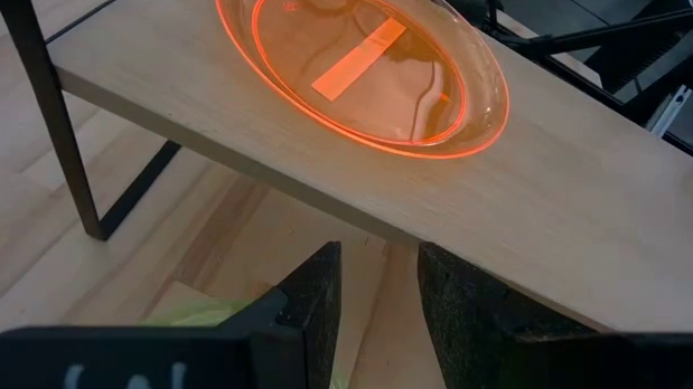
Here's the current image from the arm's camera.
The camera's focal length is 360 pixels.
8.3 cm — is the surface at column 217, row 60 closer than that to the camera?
No.
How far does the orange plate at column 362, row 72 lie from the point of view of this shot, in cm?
17.8 cm.
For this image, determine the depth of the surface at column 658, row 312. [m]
0.171 m.
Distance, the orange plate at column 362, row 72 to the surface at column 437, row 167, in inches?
2.3 in.
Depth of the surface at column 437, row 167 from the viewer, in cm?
16.6 cm.
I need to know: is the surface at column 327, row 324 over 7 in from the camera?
No.
